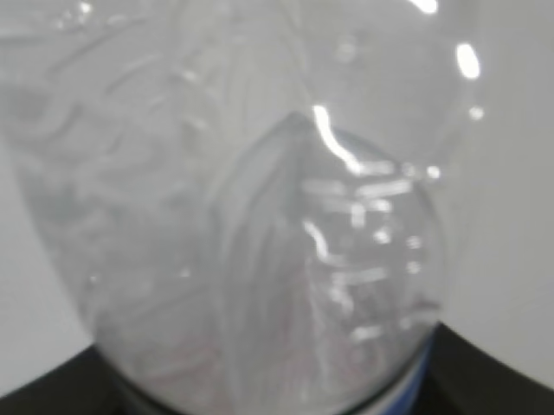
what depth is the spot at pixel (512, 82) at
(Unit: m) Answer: around 0.285 m
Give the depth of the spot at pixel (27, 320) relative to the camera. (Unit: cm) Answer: around 22.2 cm
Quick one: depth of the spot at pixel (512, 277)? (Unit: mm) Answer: around 237 mm
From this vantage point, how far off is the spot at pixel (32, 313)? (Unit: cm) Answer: around 22.1 cm
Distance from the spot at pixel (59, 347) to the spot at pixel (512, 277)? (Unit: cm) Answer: around 24.2 cm
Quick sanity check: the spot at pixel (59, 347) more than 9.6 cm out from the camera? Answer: yes
